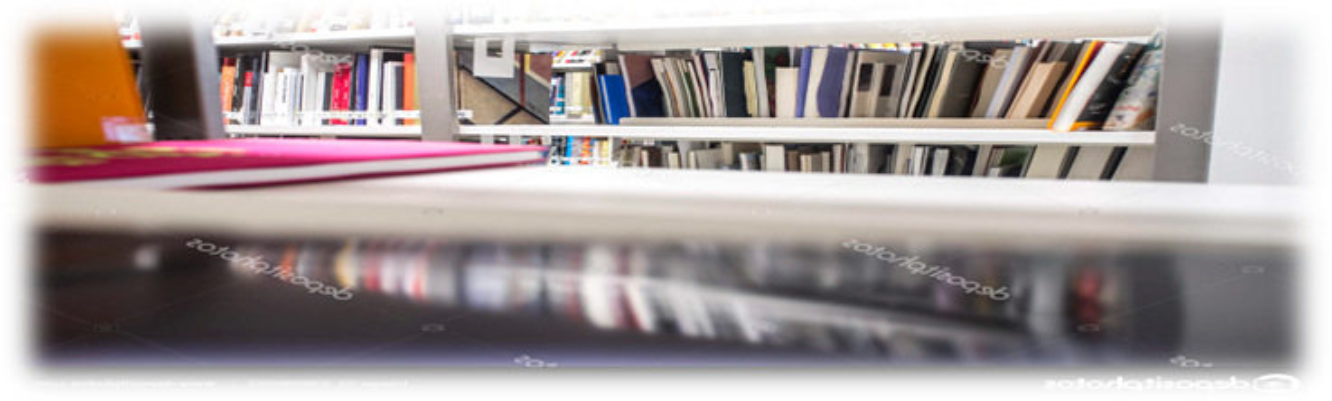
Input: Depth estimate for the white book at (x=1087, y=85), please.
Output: around 2.26 metres
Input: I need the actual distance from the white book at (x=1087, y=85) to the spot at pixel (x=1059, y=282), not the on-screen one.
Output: around 0.47 metres
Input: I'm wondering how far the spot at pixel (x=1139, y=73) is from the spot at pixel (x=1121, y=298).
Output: around 0.52 metres
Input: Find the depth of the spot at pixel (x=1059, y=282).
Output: around 2.22 metres
